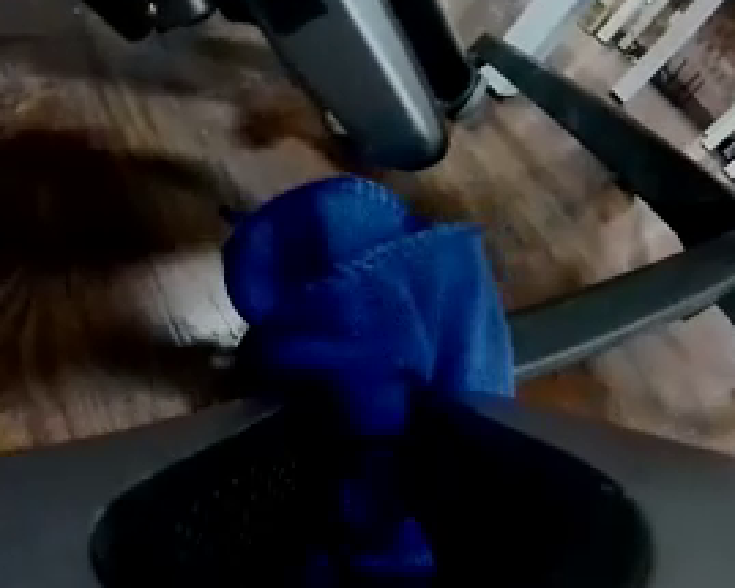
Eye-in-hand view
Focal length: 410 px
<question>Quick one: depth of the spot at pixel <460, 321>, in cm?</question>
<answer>Somewhere near 11.9cm.</answer>
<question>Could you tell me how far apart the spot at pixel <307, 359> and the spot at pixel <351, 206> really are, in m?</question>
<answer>Roughly 0.043m in a straight line.</answer>
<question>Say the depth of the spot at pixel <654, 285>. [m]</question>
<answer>I'd say 0.191m.</answer>
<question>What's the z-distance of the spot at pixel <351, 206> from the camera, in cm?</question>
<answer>Approximately 11.5cm.</answer>
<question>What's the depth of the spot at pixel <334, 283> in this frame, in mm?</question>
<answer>Looks like 109mm.</answer>
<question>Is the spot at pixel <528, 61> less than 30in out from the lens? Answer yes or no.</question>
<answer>Yes</answer>
